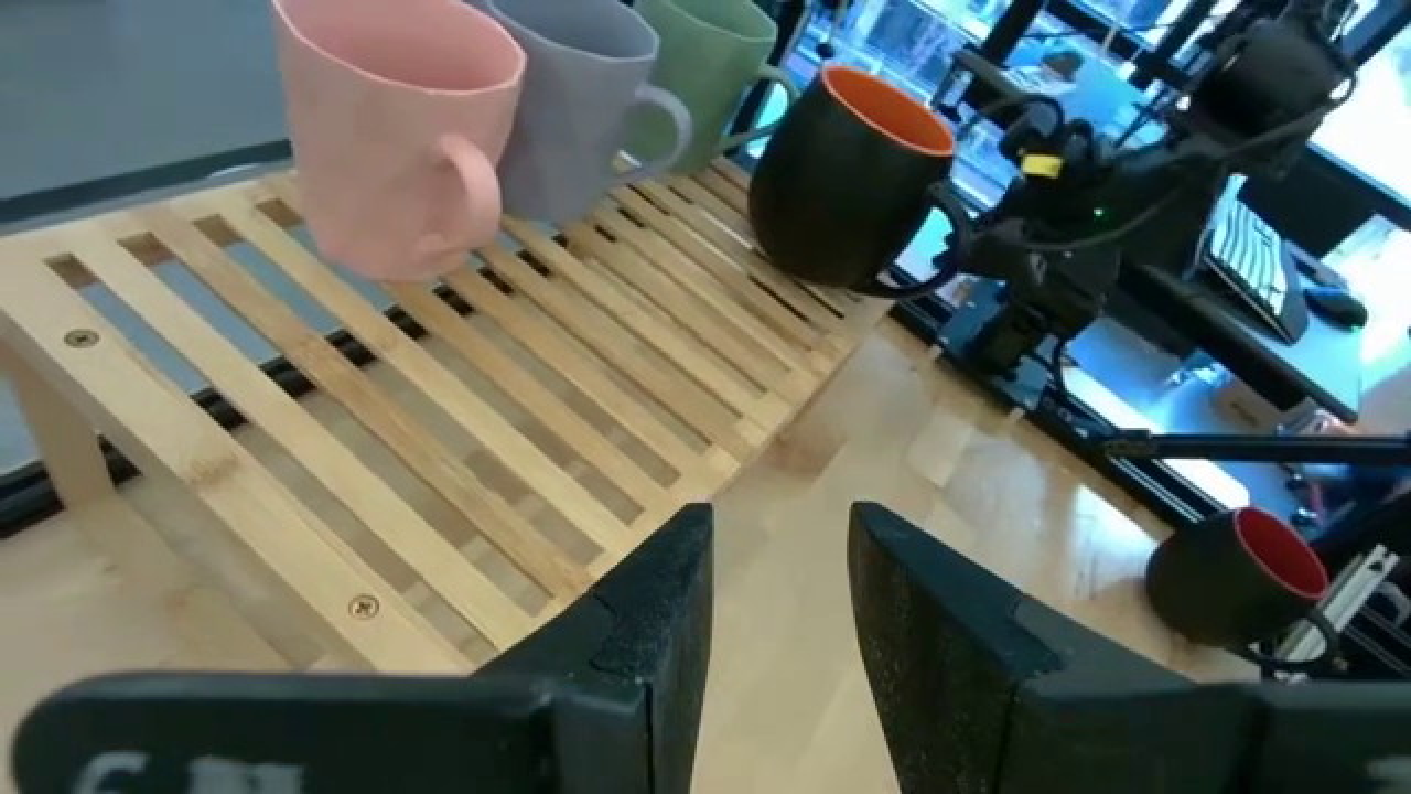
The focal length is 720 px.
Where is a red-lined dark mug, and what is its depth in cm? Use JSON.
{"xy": [1237, 574], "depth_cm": 57.2}
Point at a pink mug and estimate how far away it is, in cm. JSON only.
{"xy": [364, 124], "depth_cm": 25.2}
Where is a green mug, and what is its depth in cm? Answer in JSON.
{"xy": [717, 34], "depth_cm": 40.2}
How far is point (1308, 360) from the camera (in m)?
1.024
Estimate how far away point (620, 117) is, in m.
0.351
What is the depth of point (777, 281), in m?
0.438
